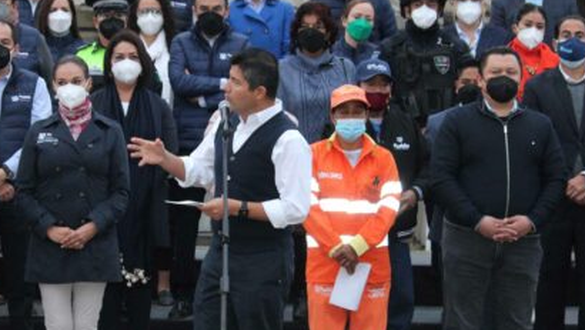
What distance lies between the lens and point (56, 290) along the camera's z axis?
33.5ft

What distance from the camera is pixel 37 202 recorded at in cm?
1028

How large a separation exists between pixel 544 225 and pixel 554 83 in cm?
94

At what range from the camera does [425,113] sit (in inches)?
467

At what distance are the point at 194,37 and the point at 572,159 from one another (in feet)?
8.86

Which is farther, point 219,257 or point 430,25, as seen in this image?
point 430,25

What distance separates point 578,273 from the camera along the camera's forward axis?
36.7ft

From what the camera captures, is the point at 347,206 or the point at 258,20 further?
the point at 258,20

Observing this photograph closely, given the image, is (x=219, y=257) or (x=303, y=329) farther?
(x=303, y=329)

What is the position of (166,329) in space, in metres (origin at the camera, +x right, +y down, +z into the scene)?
(-0.83, 1.07, 11.45)

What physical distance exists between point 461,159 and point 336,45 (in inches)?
82.7

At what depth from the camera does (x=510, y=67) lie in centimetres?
1042

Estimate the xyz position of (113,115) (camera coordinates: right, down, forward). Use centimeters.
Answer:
(-114, -32, 1115)

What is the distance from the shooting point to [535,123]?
410 inches

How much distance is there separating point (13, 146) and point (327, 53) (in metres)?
2.15

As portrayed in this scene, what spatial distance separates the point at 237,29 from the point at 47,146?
2.74 metres

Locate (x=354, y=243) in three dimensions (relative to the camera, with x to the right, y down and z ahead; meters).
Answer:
(0.36, 0.45, 10.13)

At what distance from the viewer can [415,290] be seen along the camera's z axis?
483 inches

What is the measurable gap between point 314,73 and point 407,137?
876mm

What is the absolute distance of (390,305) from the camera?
1101 cm

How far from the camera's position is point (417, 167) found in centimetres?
1107
